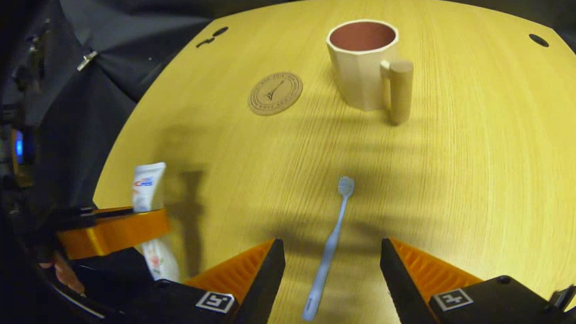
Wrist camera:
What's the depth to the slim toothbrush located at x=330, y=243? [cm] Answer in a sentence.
The estimated depth of the slim toothbrush located at x=330, y=243 from the camera is 20.4cm.
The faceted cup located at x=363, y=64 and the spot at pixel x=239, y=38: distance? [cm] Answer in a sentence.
From the faceted cup located at x=363, y=64 to the spot at pixel x=239, y=38 it is 42.1cm.
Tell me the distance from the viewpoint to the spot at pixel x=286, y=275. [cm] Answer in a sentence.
The spot at pixel x=286, y=275 sits 20.7cm from the camera.
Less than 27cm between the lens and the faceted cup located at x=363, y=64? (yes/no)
Yes.
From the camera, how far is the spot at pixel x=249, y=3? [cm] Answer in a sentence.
Measured from the camera, the spot at pixel x=249, y=3 is 53.1cm away.
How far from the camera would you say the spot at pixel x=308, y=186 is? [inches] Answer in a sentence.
Along the camera's viewing axis, the spot at pixel x=308, y=186 is 9.5in out.
